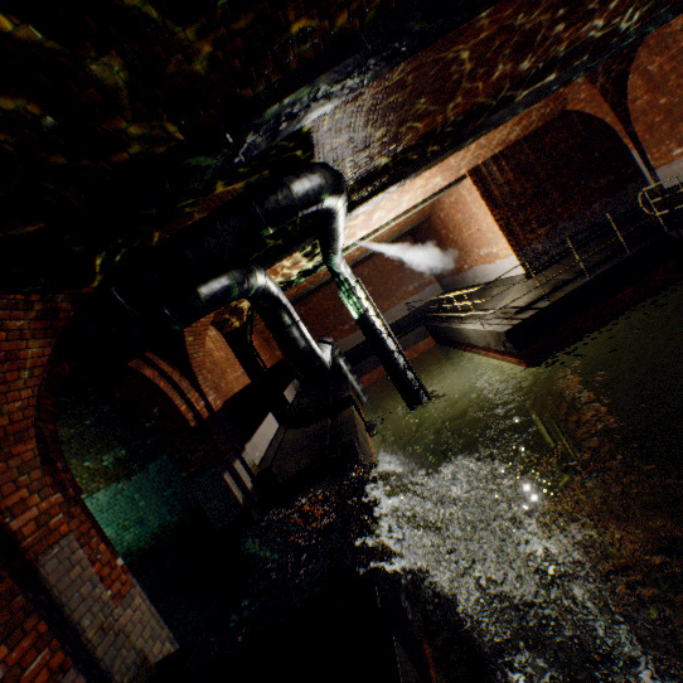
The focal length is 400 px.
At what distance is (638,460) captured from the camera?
10.6 meters

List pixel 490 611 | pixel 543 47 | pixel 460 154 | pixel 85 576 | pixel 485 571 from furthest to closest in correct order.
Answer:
pixel 460 154, pixel 485 571, pixel 490 611, pixel 543 47, pixel 85 576

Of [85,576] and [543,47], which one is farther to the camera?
[543,47]

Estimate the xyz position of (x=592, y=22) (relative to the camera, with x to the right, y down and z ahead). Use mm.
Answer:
(4292, -5457, 6824)

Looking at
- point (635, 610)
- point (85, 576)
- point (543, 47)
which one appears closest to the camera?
point (85, 576)

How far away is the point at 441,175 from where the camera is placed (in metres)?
12.0

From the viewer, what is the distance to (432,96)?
6.10 m

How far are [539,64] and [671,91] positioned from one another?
22.3 ft

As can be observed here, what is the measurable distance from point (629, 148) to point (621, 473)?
9.97m

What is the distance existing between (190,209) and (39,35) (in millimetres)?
2891

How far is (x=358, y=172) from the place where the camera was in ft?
23.2

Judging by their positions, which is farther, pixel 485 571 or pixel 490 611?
pixel 485 571

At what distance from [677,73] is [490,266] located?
7010mm

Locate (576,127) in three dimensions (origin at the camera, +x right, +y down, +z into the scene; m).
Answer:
(7.47, -6.80, 12.75)

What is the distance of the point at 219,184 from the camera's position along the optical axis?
459 cm

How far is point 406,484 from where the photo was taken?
15636 mm

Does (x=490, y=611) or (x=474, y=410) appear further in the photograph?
(x=474, y=410)

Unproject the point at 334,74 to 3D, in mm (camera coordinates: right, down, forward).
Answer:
(-54, -2091, 3133)

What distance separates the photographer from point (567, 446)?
11.5 metres

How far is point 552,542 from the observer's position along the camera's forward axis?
406 inches

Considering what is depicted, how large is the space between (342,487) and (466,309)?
37.1 feet

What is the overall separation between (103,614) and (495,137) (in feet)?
43.9

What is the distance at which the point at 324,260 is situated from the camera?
12007mm
